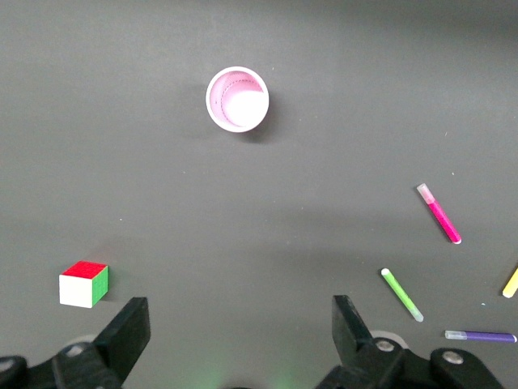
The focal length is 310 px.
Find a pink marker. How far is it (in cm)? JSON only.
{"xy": [434, 206], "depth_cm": 55.7}
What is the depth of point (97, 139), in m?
0.565
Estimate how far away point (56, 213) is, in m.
0.602
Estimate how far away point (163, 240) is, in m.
0.604
